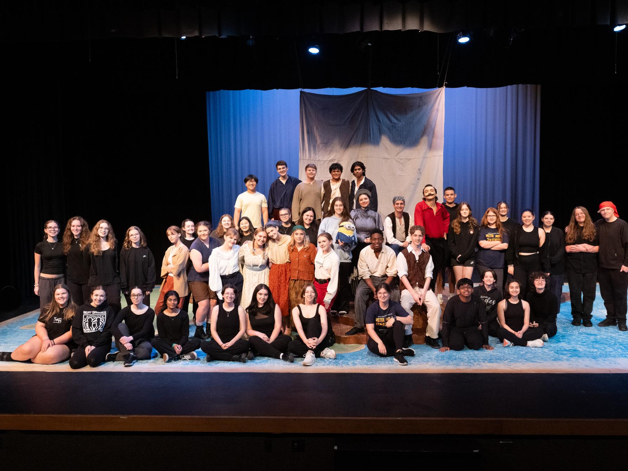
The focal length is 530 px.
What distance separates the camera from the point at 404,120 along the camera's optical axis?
293 inches

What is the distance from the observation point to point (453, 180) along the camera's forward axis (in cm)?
850

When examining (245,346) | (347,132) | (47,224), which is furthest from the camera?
(347,132)

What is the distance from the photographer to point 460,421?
332 centimetres

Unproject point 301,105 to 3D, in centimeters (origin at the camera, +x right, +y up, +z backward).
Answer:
(-17, 184, -755)

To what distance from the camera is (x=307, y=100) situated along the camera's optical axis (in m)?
7.51

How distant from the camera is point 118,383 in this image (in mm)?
4149

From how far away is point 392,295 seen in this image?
5214 mm

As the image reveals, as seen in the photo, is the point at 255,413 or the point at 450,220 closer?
the point at 255,413

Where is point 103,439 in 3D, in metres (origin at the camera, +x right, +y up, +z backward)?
(-1.37, -1.32, -3.49)

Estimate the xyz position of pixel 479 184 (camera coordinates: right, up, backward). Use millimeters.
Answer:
(2630, 817, -8407)

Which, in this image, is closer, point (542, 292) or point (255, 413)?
point (255, 413)

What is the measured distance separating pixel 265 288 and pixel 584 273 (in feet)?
11.6

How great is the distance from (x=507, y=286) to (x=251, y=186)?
10.2 ft

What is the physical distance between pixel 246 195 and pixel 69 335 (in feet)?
8.35

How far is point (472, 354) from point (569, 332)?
1.42 meters

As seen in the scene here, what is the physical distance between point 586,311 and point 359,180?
292 centimetres

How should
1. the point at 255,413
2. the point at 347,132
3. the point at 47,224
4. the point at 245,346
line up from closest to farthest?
the point at 255,413 → the point at 245,346 → the point at 47,224 → the point at 347,132

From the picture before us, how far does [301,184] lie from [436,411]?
3565 millimetres

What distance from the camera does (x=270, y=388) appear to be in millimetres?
3962

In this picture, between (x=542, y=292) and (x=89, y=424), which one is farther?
(x=542, y=292)

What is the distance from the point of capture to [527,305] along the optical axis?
16.8 ft

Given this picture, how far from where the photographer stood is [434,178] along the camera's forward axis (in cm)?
747
